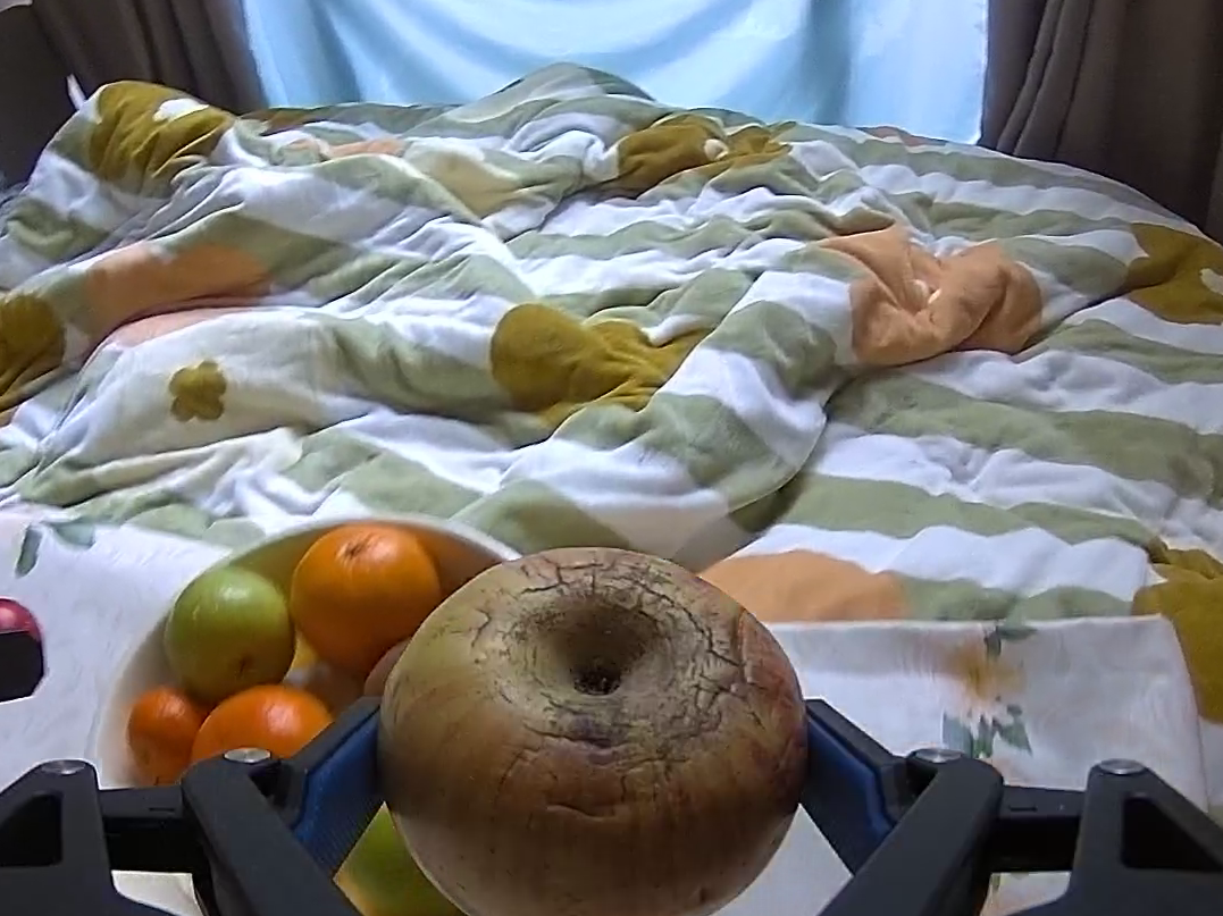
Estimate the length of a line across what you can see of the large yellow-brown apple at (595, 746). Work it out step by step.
True size ~ 5.9 cm
Endpoints: (378, 746), (805, 746)
Size in the image = 805 - 378 = 427 px
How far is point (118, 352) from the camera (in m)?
0.789
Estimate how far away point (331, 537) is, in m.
0.312
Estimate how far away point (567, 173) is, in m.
0.961
